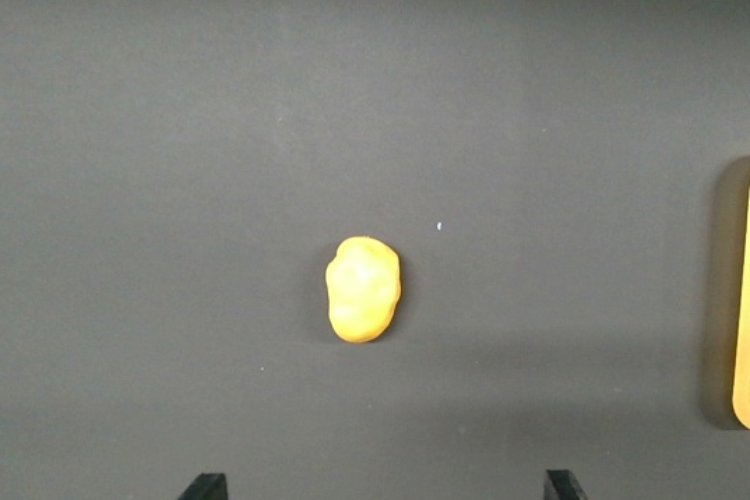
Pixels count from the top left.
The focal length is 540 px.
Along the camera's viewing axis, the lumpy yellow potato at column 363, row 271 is 18.2 inches out.
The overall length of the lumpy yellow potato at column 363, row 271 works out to 3.6 inches.
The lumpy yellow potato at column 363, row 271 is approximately 2.5 inches in width.
